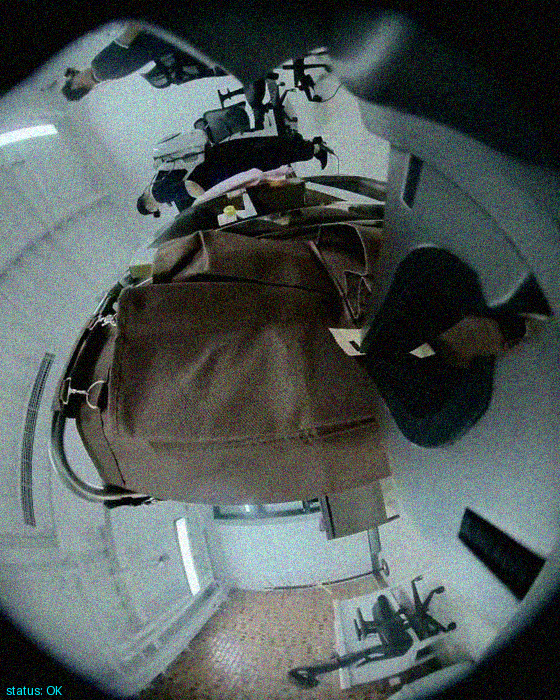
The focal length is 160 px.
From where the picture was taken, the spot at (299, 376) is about 4.0 in away.
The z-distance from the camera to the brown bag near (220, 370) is 3.8 in.
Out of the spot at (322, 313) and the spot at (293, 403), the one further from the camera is the spot at (322, 313).
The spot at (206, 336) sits 4.1 in from the camera.
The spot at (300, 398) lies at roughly 3.7 in from the camera.
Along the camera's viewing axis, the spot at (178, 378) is 3.5 in out.
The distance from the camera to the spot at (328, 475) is 3.6 in.
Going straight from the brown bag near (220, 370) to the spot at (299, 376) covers 1.9 in.
